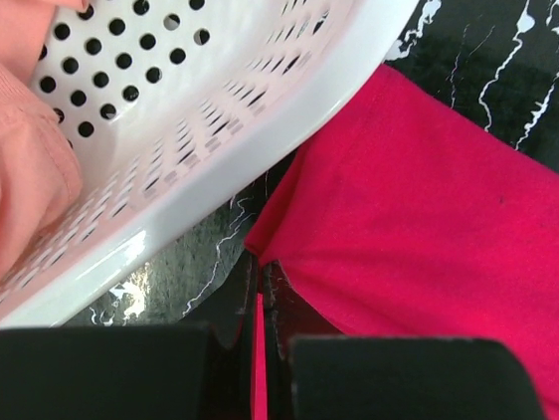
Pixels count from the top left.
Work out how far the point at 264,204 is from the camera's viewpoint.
6.8 in
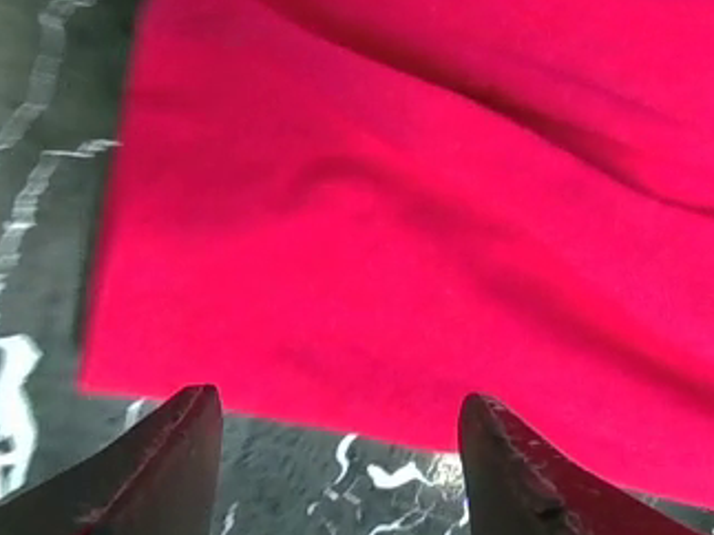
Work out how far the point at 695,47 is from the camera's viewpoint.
8.4 in
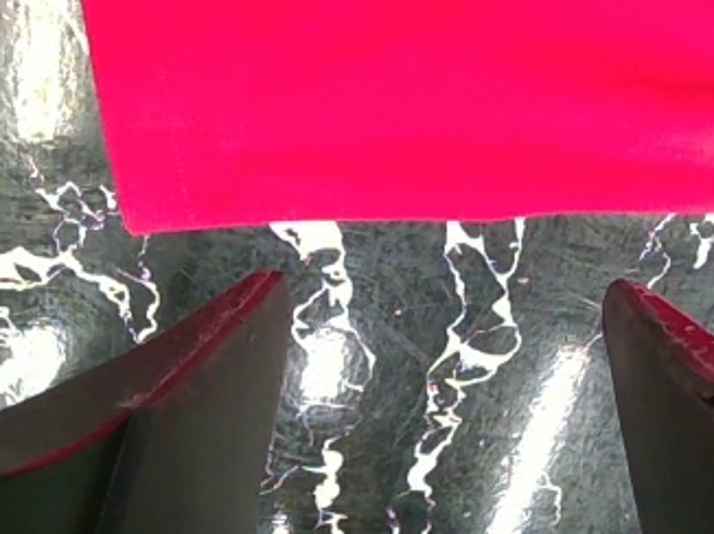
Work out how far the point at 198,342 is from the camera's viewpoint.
4.4 in
